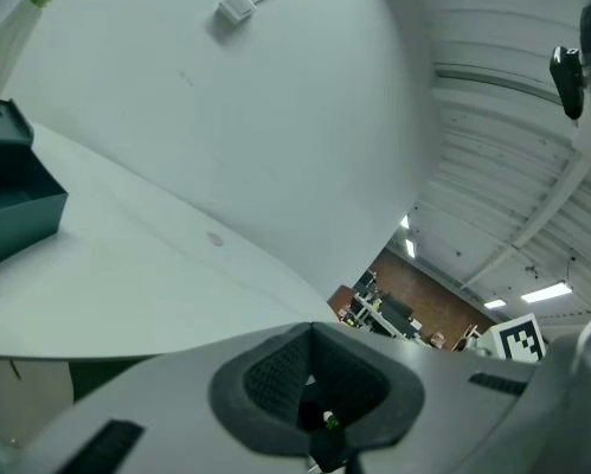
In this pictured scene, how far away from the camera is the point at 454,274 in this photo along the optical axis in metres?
3.693

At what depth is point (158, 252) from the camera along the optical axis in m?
0.267

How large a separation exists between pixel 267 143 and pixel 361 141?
1.808ft

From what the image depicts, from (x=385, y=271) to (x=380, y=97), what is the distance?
4989mm

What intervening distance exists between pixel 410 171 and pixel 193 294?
66.50 inches

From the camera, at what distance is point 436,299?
4060mm

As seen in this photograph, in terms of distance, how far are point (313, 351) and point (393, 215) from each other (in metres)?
1.696

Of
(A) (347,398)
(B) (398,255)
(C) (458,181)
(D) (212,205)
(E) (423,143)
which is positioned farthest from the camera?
(B) (398,255)

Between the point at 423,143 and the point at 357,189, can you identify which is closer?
the point at 357,189

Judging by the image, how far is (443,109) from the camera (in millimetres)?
1140

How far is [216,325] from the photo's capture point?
0.751 feet

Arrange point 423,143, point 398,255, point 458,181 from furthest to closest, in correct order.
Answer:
point 398,255 → point 458,181 → point 423,143

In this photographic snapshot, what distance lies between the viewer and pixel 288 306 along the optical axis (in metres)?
0.432

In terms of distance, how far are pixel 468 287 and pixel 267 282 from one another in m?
5.584

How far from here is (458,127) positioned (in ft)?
3.796

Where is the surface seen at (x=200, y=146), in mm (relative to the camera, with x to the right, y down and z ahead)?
(-309, -292, 510)

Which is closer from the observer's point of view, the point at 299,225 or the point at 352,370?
the point at 352,370

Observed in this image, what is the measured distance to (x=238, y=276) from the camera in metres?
0.403

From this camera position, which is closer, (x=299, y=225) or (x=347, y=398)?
(x=347, y=398)

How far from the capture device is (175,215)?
0.434 metres

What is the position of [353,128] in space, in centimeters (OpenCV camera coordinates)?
(28.6, -54.9, 79.0)

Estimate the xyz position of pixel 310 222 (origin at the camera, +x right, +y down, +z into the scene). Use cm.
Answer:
(8.2, -8.0, 95.5)

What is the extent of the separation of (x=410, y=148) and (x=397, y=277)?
180.90 inches
